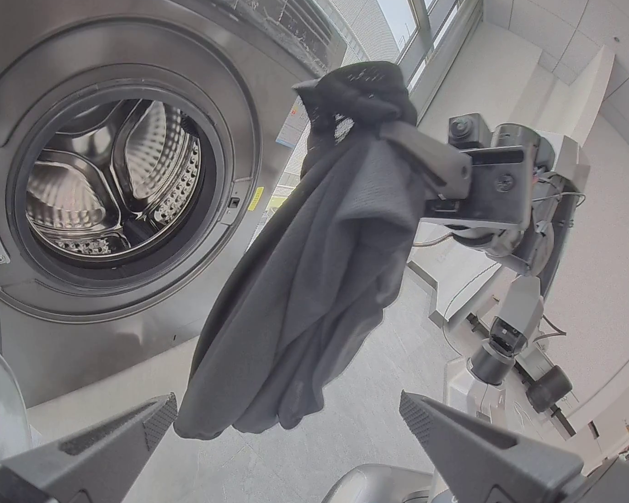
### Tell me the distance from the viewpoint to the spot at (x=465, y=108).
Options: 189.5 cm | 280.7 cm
189.5 cm

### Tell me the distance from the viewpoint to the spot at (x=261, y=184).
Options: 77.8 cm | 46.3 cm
46.3 cm

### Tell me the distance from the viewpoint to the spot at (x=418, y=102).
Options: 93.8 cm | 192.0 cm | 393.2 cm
192.0 cm

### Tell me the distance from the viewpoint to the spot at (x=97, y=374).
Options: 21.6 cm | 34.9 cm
34.9 cm

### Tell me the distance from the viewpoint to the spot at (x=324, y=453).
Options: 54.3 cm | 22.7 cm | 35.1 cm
54.3 cm

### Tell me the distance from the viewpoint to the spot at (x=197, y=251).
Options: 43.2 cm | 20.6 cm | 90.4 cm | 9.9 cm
43.2 cm

